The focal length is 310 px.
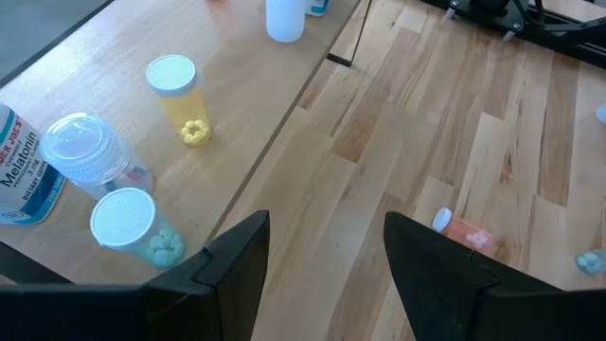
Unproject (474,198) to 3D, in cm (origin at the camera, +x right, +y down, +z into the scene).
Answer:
(21.3, 3.1, 38.3)

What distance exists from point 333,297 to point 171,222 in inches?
7.69

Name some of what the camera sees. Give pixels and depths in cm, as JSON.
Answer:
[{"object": "yellow bottle", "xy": [180, 95], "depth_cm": 16.9}, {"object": "labelled white bottle", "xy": [19, 162], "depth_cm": 16.0}]

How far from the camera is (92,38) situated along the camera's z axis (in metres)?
0.256

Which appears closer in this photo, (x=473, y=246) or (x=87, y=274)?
(x=87, y=274)

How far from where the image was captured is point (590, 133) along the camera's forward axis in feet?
1.465

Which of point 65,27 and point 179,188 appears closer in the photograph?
point 179,188

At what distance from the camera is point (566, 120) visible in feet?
1.489

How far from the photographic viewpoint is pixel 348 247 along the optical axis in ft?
1.121

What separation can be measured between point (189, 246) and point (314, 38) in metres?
0.204

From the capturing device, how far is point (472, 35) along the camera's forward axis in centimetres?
52.4

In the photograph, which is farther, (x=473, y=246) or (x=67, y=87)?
(x=473, y=246)

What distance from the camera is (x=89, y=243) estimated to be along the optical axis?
0.594 feet

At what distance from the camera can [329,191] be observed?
371mm

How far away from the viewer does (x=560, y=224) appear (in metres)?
0.375

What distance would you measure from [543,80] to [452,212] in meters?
0.306

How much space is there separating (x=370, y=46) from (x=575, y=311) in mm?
506

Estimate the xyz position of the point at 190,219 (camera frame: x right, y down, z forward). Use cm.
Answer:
(-7.2, 2.9, 19.3)
